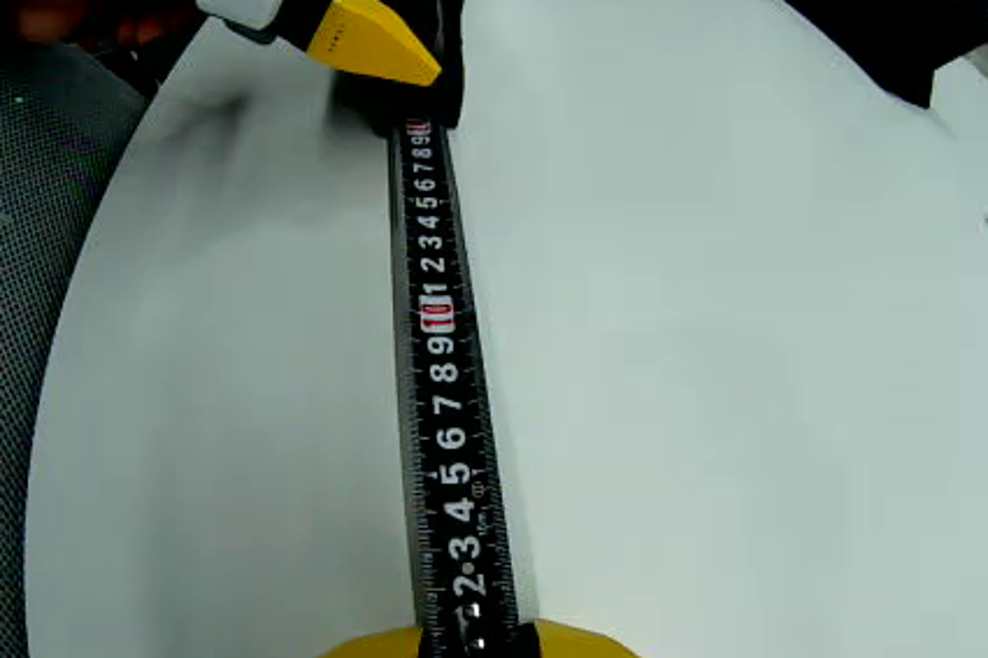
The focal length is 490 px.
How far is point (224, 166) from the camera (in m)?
0.202
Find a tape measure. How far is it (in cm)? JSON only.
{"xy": [452, 475], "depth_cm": 12.1}
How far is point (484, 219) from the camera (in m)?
0.179
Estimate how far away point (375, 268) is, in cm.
17.1
